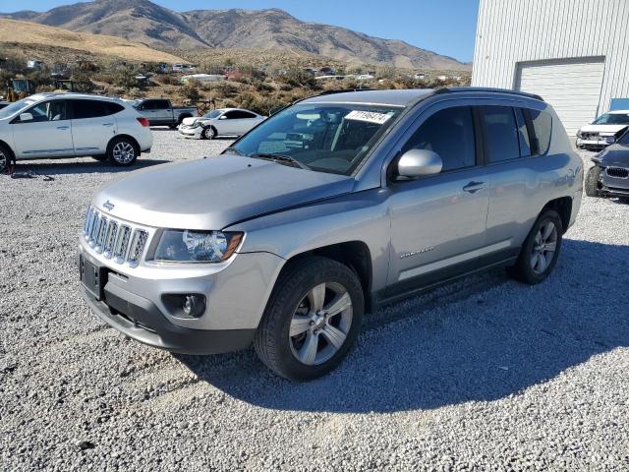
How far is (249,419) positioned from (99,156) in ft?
38.0

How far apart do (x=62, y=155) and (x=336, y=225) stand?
11112 millimetres

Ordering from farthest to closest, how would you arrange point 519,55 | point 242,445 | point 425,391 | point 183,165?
point 519,55, point 183,165, point 425,391, point 242,445

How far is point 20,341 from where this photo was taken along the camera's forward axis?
12.8 feet

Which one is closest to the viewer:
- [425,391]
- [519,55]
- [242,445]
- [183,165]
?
[242,445]

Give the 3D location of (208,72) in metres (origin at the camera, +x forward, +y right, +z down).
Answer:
(65.38, -12.98, -20.10)

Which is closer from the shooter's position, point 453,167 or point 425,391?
point 425,391

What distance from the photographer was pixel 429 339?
4.09 m

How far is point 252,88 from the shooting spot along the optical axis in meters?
49.3

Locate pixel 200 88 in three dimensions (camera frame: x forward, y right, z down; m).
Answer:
(47.44, -10.12, -13.10)

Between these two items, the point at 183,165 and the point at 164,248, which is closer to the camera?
the point at 164,248

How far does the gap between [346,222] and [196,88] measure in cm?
4582

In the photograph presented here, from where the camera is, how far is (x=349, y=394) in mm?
3352

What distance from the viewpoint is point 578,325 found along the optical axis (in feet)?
14.6

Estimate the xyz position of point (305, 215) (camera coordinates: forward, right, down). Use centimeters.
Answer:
(322, -6, -12)

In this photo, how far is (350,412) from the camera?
318 centimetres

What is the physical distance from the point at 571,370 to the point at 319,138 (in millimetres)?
2488

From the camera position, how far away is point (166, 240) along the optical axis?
9.89ft

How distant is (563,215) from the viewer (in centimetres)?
567

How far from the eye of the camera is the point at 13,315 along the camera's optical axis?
4.33 m

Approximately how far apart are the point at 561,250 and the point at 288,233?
4.74 m

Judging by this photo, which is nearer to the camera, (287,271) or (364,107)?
(287,271)

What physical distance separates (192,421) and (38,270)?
3.20m
